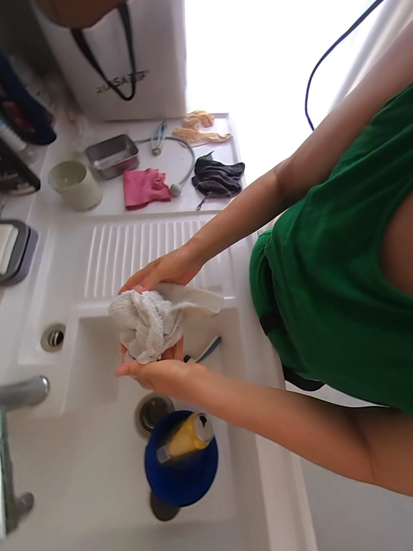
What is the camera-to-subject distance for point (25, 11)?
1.424 ft

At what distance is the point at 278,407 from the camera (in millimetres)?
260

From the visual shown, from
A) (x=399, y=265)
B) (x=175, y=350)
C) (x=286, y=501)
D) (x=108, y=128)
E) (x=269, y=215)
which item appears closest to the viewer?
(x=399, y=265)

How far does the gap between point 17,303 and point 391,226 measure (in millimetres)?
634

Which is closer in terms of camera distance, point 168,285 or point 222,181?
point 168,285

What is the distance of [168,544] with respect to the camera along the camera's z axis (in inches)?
17.02

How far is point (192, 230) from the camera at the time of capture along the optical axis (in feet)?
1.807

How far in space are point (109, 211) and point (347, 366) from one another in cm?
58.9

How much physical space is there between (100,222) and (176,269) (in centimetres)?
33.8

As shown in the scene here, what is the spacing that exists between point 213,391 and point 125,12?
79.2 cm

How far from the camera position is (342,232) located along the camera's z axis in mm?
199

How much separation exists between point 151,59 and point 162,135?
28.6 cm

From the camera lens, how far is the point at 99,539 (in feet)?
1.409

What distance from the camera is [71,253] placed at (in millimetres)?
510

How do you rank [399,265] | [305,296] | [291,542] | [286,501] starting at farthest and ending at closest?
[286,501]
[291,542]
[305,296]
[399,265]

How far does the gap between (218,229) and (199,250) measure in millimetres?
50

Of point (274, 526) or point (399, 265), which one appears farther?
point (274, 526)

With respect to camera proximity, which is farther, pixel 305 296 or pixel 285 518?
pixel 285 518

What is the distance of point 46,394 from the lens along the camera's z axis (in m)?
0.380

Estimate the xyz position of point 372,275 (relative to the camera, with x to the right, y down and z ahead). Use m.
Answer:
(0.147, 0.000, 0.175)

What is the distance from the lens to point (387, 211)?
0.538ft

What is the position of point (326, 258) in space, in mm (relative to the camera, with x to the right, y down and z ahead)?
(130, -19, 212)

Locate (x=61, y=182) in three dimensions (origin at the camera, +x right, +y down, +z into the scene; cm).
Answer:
(-38.9, -25.0, 51.3)
